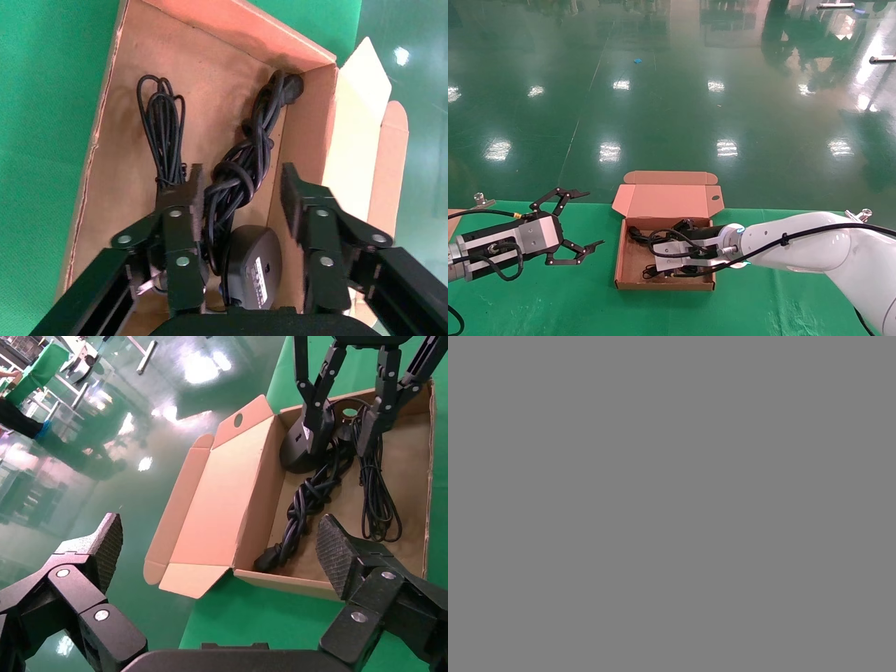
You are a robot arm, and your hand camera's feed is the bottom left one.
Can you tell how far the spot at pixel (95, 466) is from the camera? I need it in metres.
Roughly 2.475m.
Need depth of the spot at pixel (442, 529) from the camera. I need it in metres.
Roughly 0.308m.
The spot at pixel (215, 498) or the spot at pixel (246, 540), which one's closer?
The spot at pixel (246, 540).
